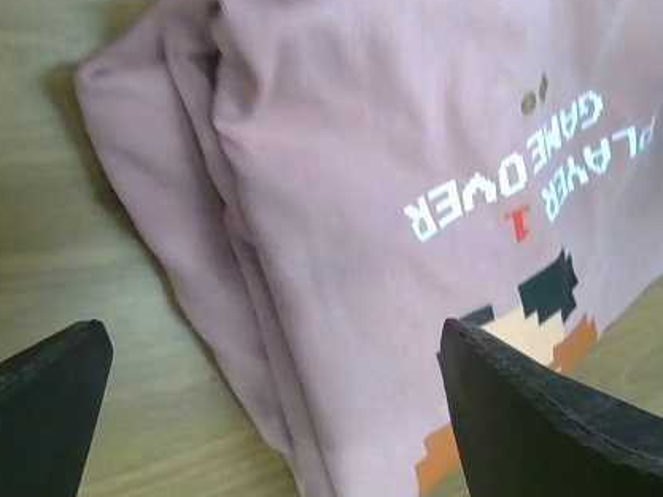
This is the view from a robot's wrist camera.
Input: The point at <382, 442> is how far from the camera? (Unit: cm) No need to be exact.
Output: The camera is 21 cm from the point at <382, 442>.
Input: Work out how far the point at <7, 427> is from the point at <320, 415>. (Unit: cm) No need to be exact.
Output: roughly 12 cm
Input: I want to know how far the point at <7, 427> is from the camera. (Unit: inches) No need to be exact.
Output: I'd estimate 4 in.
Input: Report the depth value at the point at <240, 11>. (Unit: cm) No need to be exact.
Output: It's 15 cm away.
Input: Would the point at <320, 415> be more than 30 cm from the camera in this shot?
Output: Nope.
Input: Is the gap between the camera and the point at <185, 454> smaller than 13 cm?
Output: Nope.
